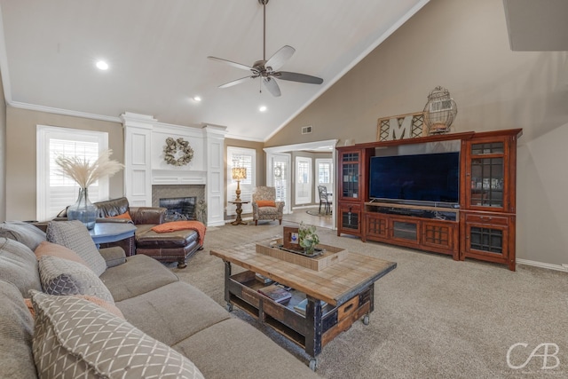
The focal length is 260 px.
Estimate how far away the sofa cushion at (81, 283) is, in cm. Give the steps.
Edge pixels: (40, 280), (110, 291)
Actual size ≈ 30.9 cm
Apparent size = √((110 − 40)² + (291 − 280)²) = 71 px
Depth = focal length × actual size / apparent size = 260 × 30.9 / 71 = 113.2 cm
